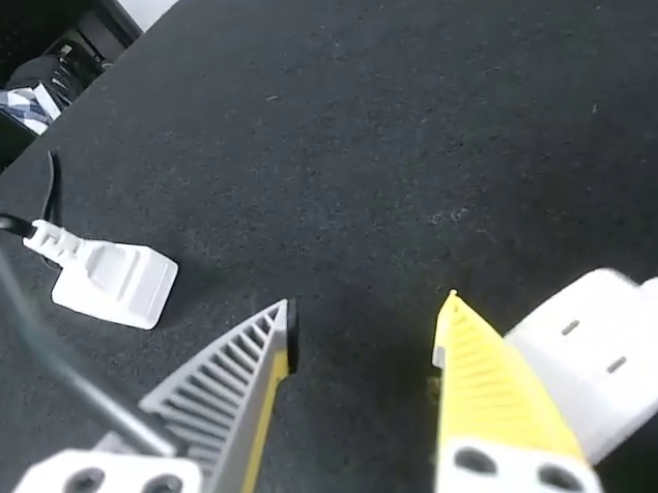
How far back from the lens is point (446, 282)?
About 146 mm from the camera.
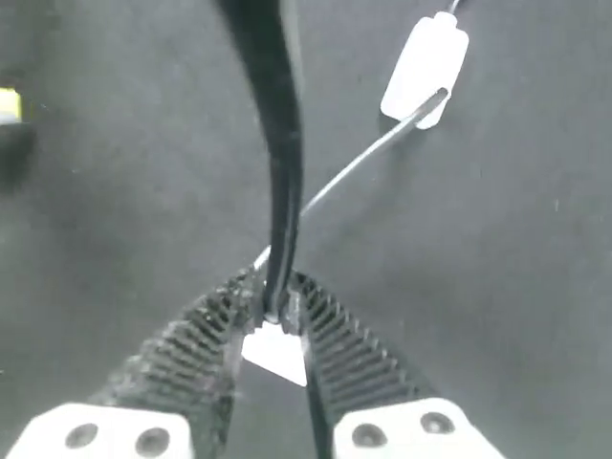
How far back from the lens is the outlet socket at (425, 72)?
About 237 mm from the camera.
